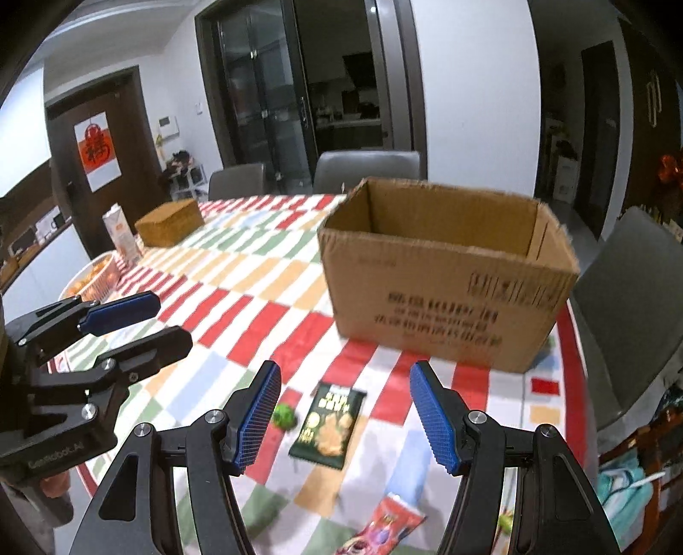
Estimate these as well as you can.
[request] What depth does the camera see the wicker box at column 170, row 222 at?
(A) 98.5 centimeters (B) 62.7 centimeters (C) 39.9 centimeters (D) 25.4 centimeters
[reply] (B) 62.7 centimeters
[request] Tell me how far it is between the checkered tablecloth at column 255, row 299 and point column 228, row 184.
(A) 53.6 centimeters (B) 78.4 centimeters
[reply] (B) 78.4 centimeters
[request] what is distance of the carton at column 121, row 235 to the camera
(A) 445.1 centimeters (B) 56.8 centimeters (C) 224.0 centimeters (D) 112.8 centimeters
[reply] (B) 56.8 centimeters
[request] Compare the depth of point column 337, row 93 and the checkered tablecloth at column 255, row 299. Which is farther?
(A) point column 337, row 93 (B) the checkered tablecloth at column 255, row 299
[reply] (A) point column 337, row 93
